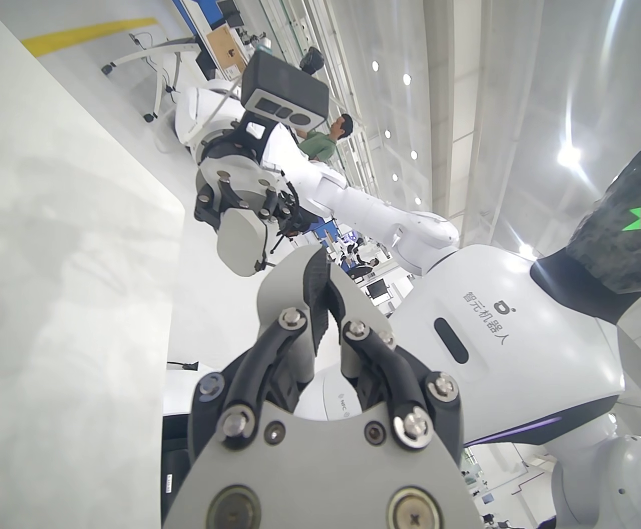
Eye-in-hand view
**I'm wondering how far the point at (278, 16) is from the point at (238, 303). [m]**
5.59

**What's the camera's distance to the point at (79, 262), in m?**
0.30

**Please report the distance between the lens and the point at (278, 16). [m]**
4.28

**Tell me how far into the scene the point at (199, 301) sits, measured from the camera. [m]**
1.52

